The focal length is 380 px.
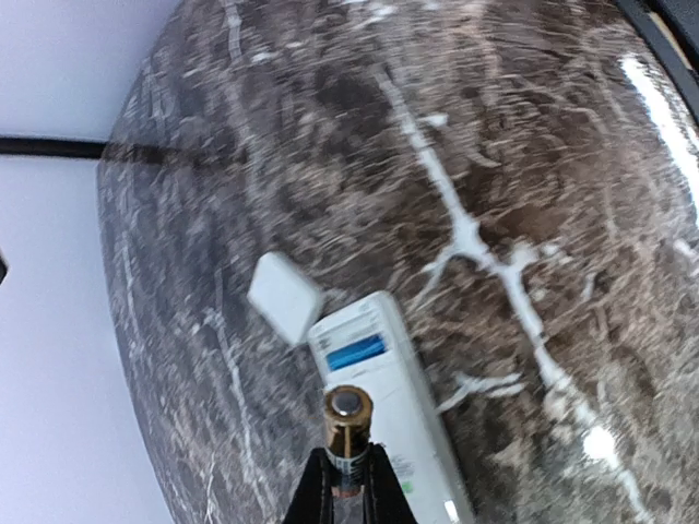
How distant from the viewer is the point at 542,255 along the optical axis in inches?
5.38

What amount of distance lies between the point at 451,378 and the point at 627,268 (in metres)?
0.093

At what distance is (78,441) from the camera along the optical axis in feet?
1.507

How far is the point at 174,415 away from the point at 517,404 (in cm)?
39.3

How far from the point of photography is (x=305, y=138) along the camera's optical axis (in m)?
0.221

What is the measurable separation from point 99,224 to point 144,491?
1.579ft

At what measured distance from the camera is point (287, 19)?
228 millimetres

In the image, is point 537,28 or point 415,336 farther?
point 415,336

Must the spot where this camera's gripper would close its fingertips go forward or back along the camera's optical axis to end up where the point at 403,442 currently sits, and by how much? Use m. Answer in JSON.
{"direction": "forward", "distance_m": 0.072}

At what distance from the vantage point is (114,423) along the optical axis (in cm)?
51.5

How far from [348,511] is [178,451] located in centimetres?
29.3

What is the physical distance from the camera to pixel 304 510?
0.063m

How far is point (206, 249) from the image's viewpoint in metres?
0.307

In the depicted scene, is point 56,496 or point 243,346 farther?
point 56,496

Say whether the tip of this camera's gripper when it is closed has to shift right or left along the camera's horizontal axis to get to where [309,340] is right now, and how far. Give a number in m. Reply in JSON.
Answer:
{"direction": "left", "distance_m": 0.021}

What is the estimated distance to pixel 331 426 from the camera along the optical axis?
7.6cm

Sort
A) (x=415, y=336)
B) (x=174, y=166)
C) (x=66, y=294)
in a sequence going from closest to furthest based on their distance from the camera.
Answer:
(x=415, y=336) → (x=174, y=166) → (x=66, y=294)

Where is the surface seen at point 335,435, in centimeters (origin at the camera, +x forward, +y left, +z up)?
(7.6, 0.1, -3.8)

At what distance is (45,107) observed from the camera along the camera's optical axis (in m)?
0.499

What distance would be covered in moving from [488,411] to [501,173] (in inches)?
4.19

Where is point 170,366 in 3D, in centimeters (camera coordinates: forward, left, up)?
(38.5, 19.2, -11.6)

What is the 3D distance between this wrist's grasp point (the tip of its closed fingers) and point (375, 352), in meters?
0.086

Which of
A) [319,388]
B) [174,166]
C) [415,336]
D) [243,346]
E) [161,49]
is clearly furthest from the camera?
[161,49]

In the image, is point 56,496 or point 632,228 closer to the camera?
point 632,228

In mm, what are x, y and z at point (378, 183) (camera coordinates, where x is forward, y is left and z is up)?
(188, -19, 41)

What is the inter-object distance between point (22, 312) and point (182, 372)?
1.255ft

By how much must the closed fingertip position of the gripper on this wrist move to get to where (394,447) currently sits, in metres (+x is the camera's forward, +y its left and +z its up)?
(0.076, -0.024, -0.036)
